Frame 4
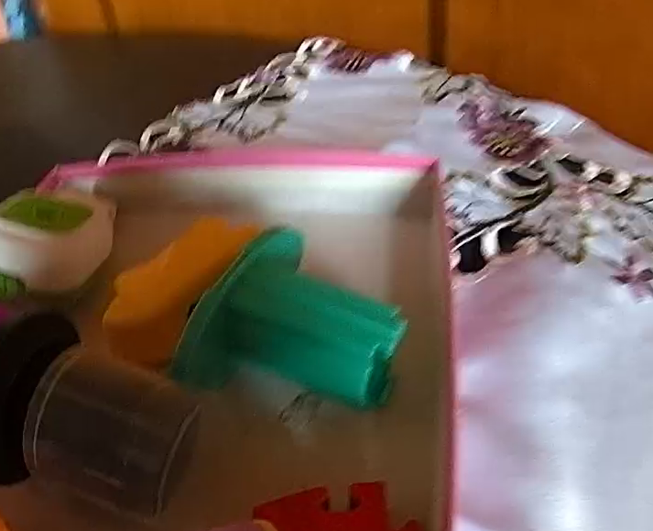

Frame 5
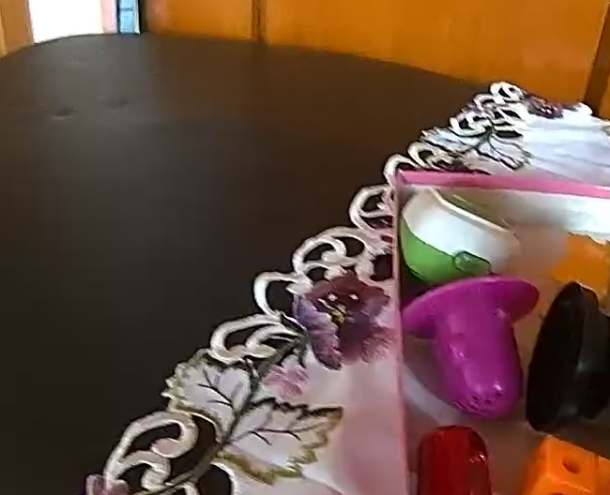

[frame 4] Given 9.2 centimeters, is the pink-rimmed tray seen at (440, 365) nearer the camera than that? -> No
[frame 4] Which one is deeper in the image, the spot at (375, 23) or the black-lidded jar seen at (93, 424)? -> The spot at (375, 23)
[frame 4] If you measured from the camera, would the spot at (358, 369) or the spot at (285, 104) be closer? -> The spot at (358, 369)
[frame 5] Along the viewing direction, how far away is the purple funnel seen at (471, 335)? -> 20.6 centimeters
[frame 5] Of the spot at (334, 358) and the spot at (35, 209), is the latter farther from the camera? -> Yes
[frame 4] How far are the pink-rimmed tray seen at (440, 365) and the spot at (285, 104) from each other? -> 23.8 centimeters
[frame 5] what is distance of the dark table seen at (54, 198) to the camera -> 38.2 centimeters
